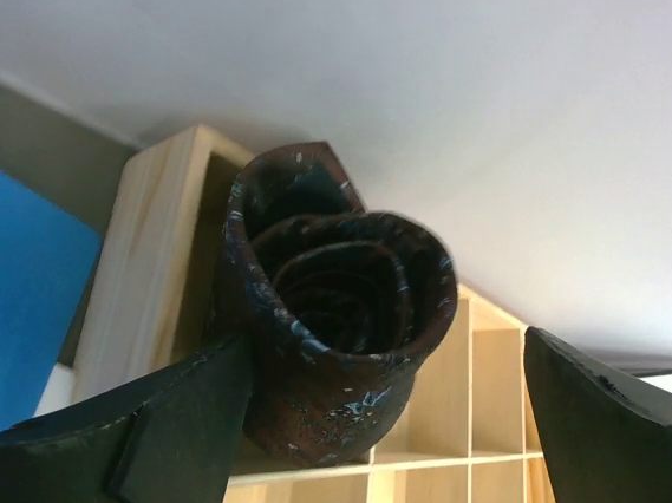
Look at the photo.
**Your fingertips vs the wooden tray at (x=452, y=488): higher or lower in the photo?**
higher

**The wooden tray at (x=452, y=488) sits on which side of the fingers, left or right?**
right

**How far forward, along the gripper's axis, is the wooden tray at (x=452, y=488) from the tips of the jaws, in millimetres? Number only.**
6

